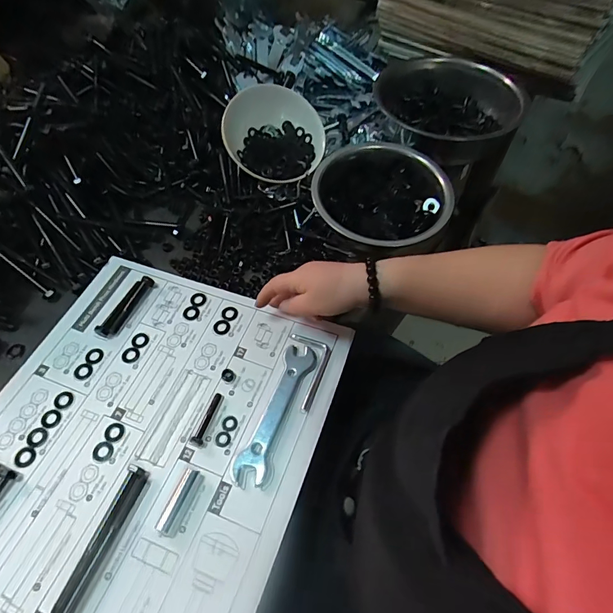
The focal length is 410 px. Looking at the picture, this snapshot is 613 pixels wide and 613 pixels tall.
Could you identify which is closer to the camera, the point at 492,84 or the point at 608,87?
the point at 492,84

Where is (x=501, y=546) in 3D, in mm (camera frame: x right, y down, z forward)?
(94, 116, 199)

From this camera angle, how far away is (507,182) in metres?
1.245

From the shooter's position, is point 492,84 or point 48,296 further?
point 492,84

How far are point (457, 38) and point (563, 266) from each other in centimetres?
60.3

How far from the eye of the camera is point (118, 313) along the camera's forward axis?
0.492 meters

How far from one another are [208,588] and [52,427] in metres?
0.225

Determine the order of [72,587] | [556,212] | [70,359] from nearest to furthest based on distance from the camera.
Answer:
[72,587] → [70,359] → [556,212]

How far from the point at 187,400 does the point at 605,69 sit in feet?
3.848

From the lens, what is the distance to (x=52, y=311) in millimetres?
515

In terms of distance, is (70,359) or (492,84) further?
(492,84)

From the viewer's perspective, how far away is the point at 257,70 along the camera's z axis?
0.662 metres

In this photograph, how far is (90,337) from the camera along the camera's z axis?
0.478 metres

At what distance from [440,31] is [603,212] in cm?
67.9

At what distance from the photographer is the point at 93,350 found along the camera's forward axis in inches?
18.47

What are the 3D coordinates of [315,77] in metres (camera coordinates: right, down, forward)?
(0.015, -0.398, 0.714)

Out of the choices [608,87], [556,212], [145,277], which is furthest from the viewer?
[556,212]

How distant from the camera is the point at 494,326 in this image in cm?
40.7

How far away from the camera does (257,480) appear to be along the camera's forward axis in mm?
389

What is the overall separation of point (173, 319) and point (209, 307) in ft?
0.144

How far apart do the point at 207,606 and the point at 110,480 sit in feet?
0.472

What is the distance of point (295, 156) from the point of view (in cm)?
57.1

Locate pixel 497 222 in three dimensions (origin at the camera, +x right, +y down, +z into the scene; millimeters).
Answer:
(574, -251, 1233)
